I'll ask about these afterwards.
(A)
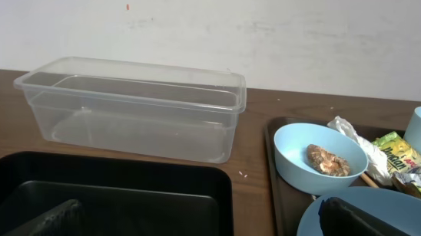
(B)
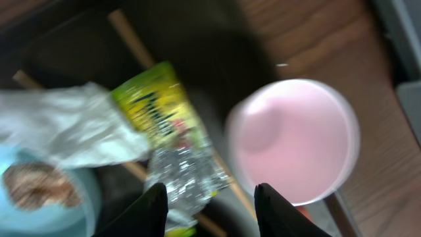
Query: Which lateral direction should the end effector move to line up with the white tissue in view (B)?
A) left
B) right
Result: A
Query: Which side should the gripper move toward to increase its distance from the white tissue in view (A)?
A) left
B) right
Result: A
